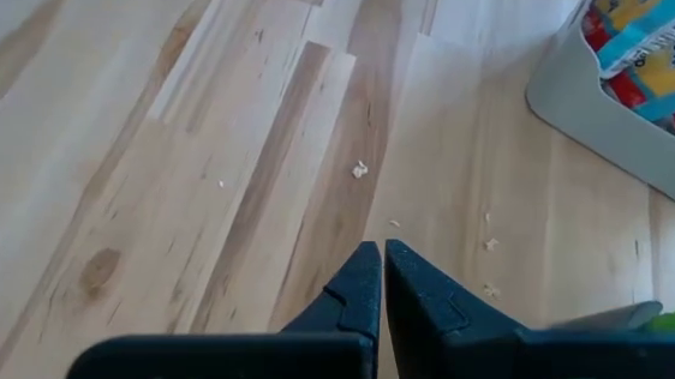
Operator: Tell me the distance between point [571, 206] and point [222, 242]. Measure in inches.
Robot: about 10.5 in
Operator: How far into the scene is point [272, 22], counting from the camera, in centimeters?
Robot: about 33.0 cm
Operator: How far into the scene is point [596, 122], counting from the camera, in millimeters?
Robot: about 302 mm
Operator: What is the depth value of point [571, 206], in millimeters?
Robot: about 304 mm
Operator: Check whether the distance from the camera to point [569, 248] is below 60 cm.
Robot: yes
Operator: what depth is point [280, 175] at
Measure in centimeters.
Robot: about 28.1 cm
